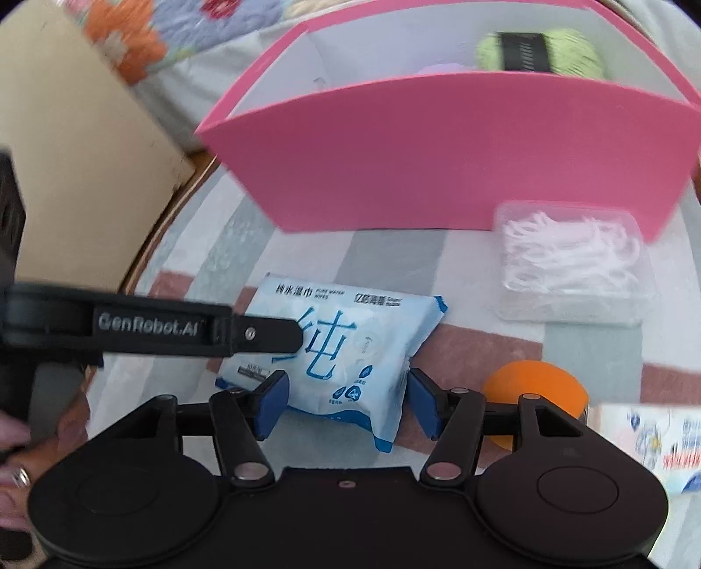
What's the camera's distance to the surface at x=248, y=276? 239 mm
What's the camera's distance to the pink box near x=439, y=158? 153 mm
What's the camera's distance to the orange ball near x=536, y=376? 111 mm
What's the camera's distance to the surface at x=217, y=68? 308 mm
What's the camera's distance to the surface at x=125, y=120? 271 mm
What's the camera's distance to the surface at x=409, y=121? 135 mm
